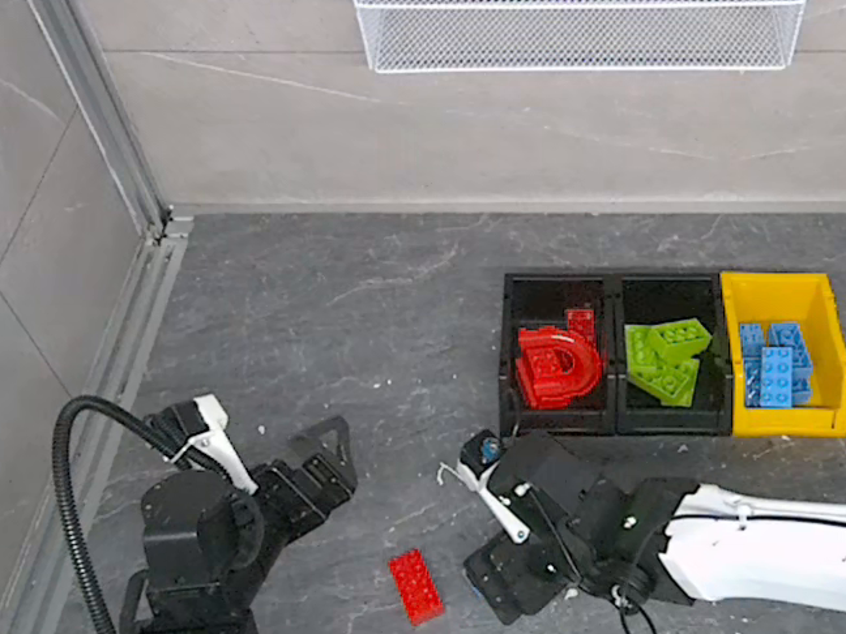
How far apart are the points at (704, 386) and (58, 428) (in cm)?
65.1
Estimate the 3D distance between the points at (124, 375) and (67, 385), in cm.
6.0
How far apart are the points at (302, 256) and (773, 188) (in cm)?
61.3
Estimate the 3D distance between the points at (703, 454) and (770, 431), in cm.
7.6
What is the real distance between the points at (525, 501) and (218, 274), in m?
0.646
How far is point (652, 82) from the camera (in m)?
1.122
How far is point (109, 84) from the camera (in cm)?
111.0
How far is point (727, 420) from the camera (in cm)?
99.0
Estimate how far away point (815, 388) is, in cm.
104.8
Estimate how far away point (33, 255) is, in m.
0.999
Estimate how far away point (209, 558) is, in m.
0.646
